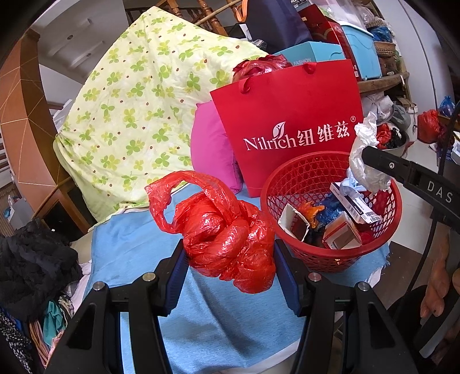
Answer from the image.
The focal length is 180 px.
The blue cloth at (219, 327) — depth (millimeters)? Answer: 249 millimeters
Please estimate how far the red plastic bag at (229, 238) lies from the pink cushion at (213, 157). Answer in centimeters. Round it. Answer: 55 centimeters
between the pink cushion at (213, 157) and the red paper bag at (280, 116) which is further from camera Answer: the pink cushion
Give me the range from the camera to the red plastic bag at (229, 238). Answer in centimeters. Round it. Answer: 10 centimeters
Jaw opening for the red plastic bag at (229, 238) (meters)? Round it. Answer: 0.05 meters
